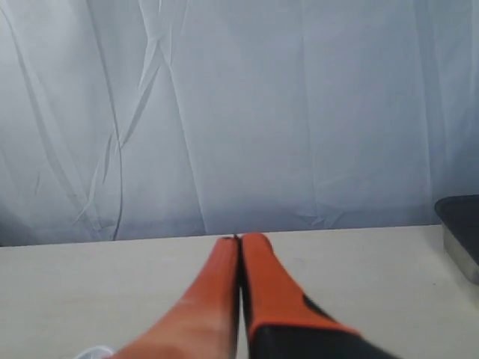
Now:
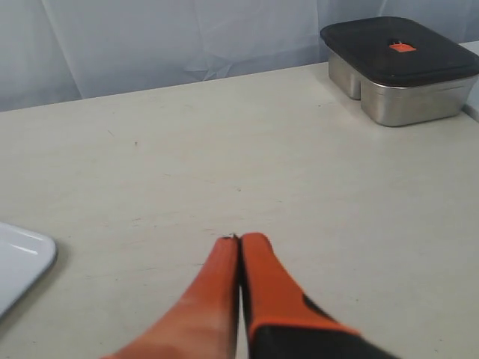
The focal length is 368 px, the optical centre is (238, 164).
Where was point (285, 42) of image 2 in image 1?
[396, 199]
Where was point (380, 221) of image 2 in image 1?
out of view
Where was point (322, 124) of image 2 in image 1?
[437, 310]
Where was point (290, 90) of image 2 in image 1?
[401, 256]
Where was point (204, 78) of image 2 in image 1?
[313, 222]
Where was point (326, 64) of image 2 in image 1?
[440, 229]
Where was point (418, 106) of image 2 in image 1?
out of view
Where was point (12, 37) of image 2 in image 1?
[162, 179]
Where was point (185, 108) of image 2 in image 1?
[296, 261]
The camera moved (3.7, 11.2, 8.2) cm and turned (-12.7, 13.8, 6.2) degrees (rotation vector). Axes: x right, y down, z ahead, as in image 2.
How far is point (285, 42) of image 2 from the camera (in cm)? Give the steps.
In image 1: (396, 199)
Lens distortion: small
Without the rotation = (396, 199) rotated by (12.7, -13.8, -6.2) degrees = (298, 106)
Parallax in y = 106 - 42 = 64 px
Pixels from centre = 106 - 164 = -58 px
Depth = (focal length · move down - pixels from centre · move ahead) / parallax = (368 · 11.2 - (-58) · 8.2) / 64 = (4121.6 - (-475.6)) / 64 = 4597.2 / 64 = 71.8 cm
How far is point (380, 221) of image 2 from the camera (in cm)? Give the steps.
In image 1: out of view, so can't triangulate
Depth ≈ 36.6 cm
